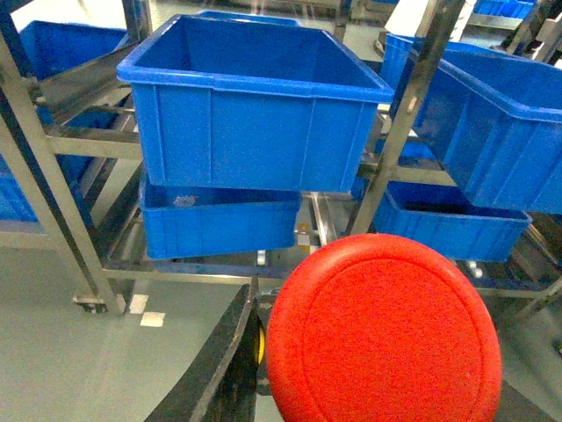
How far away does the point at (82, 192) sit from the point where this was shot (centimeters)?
93.2cm.
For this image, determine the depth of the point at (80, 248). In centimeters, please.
Estimated at 85.3cm.
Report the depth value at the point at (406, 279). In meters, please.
0.064m.
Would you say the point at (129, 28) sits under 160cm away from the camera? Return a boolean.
true
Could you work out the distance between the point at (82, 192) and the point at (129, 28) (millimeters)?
approx 586mm
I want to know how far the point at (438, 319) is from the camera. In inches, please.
I'd say 2.5in.
